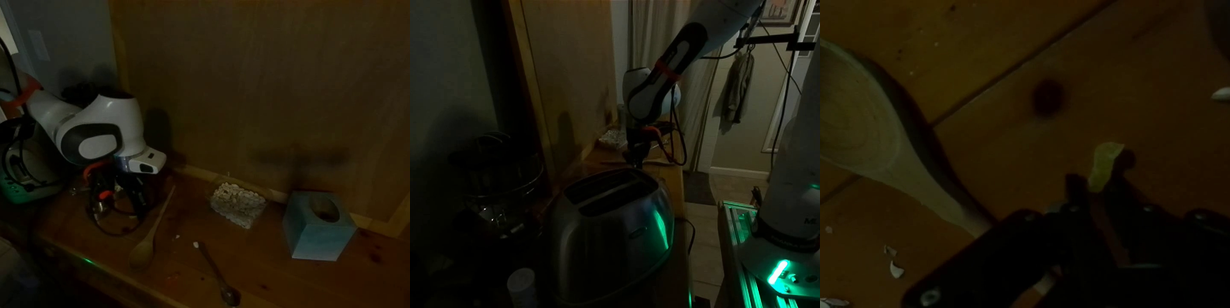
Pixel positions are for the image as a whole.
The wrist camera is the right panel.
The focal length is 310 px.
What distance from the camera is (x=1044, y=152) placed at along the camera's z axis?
165mm

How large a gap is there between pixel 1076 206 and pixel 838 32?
14.2cm

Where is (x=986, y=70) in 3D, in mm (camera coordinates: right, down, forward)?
(-19, -41, 156)

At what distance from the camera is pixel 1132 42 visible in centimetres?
14.4

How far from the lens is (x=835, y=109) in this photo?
0.541ft

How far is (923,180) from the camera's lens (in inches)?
6.46

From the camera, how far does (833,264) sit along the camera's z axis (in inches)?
8.05

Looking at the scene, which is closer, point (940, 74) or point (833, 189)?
point (940, 74)

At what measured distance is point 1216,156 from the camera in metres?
0.156

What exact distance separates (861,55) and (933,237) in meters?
0.107

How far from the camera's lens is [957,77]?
0.521ft

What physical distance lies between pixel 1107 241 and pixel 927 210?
0.345 ft

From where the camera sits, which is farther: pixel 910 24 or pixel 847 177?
pixel 847 177

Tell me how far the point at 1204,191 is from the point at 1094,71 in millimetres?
87

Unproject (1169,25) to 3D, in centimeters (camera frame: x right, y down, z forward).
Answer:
(6.5, -5.8, 14.0)

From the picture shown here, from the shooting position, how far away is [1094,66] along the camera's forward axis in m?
0.149

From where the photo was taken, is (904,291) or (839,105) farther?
(904,291)
